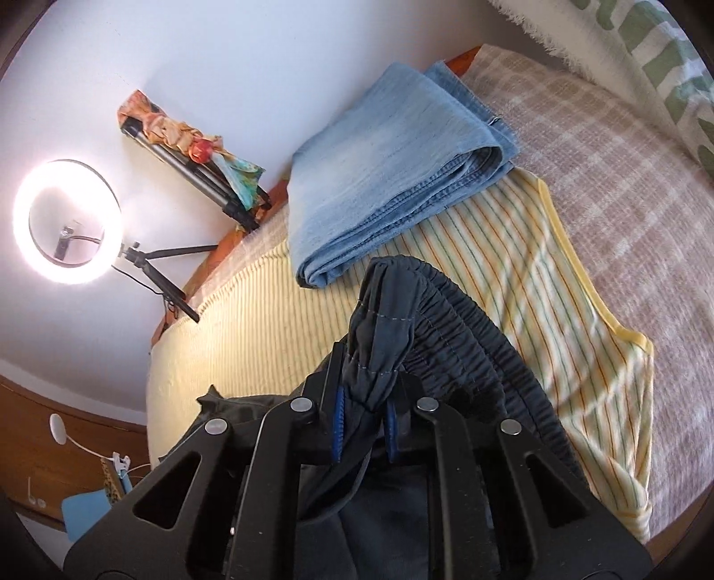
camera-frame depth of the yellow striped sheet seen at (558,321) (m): 0.152
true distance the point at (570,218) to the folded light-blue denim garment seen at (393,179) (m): 0.157
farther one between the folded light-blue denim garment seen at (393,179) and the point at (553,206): folded light-blue denim garment seen at (393,179)
